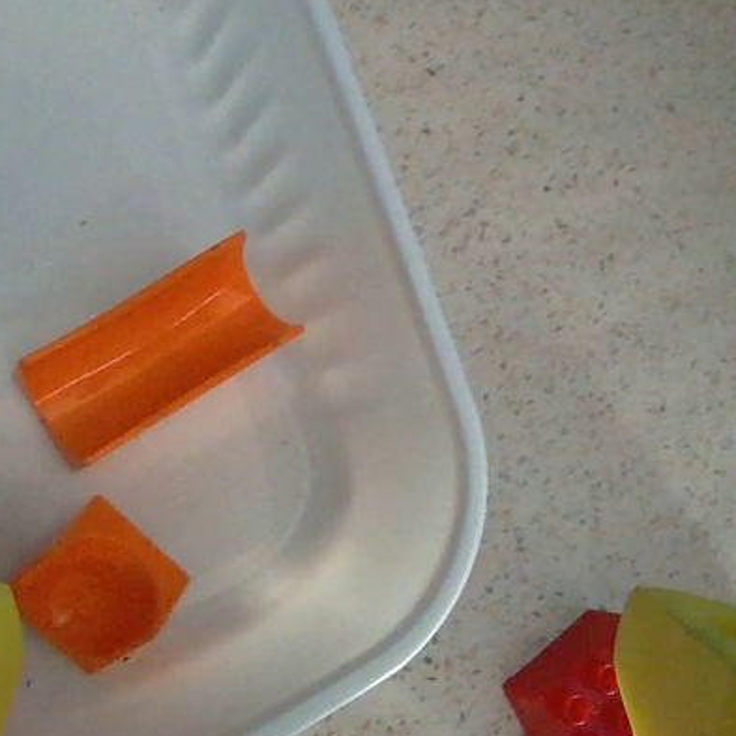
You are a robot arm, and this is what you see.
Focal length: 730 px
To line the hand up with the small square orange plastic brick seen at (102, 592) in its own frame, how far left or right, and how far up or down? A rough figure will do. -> It's 5 centimetres to the left and 6 centimetres down in the gripper's frame.
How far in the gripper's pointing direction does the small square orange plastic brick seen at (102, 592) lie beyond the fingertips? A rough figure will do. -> Approx. 7 centimetres.
